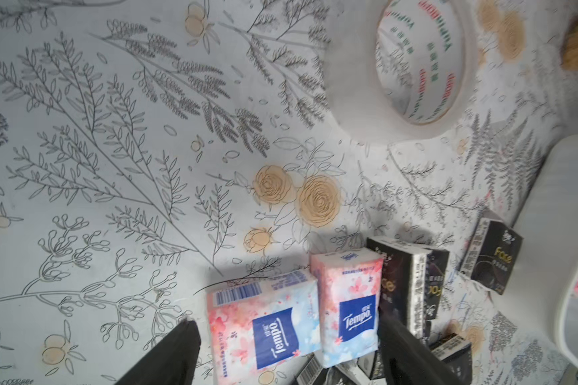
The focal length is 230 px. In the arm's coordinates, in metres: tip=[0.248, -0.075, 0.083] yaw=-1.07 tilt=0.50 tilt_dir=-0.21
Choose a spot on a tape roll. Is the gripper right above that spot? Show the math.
Tape roll: pixel (410, 69)
Where the gripper would land: (249, 264)
Error right in the image ≈ 0.142 m
Error up in the image ≈ 0.147 m
Image right, in the arm's axes = (cos(yaw), sin(yaw)) = (cos(-1.07), sin(-1.07)) = (0.480, -0.877)
Image up, in the arm's axes = (-sin(yaw), cos(yaw)) = (0.877, 0.480)
Move = error right × image right + error up × image up = 0.142 × (0.480, -0.877) + 0.147 × (0.877, 0.480) = (0.197, -0.054) m
Goal = tip + move = (0.248, -0.075) + (0.197, -0.054) = (0.445, -0.129) m
Length of the move = √(0.197² + (-0.054)²) = 0.204 m
Lined up (within 0.02 m)? 0.204 ≥ 0.02, so no
